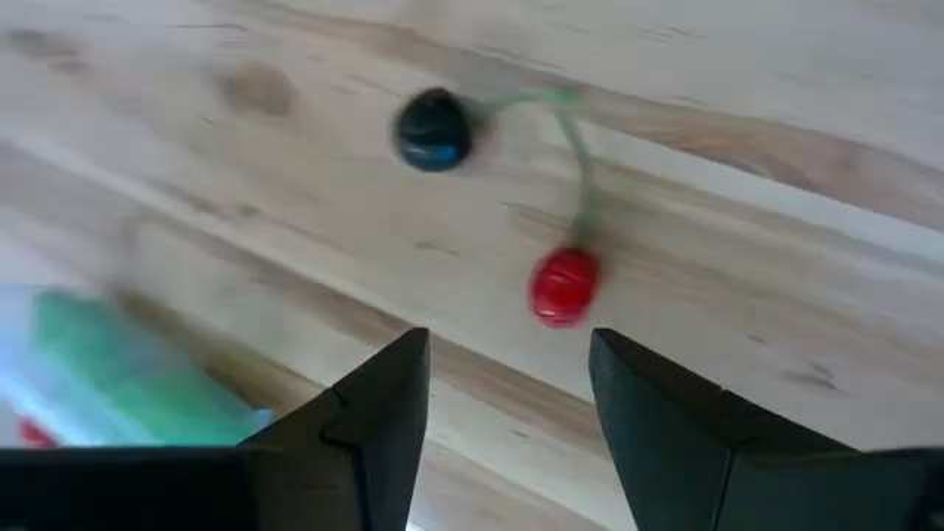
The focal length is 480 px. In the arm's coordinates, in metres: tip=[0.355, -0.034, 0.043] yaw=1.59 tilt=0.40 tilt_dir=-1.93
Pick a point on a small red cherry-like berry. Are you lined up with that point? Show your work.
Small red cherry-like berry: pixel (565, 285)
Where the gripper would land: (556, 309)
Offset right in the picture ~ 0.002 m
Offset up in the picture ~ 0.008 m
Picture right, in the arm's axes = (cos(yaw), sin(yaw)) = (cos(1.59), sin(1.59)) = (-0.019, 1.000)
Picture up, in the arm's axes = (-sin(yaw), cos(yaw)) = (-1.000, -0.019)
Move = offset right * picture right + offset up * picture up = 0.002 * (-0.019, 1.000) + 0.008 * (-1.000, -0.019) = (-0.008, 0.002) m
New position = tip + move = (0.355, -0.034) + (-0.008, 0.002) = (0.347, -0.032) m
Length of the move = sqrt((-0.008)**2 + 0.002**2) = 0.008 m
Lined up (within 0.02 m)? 0.008 < 0.02, so yes
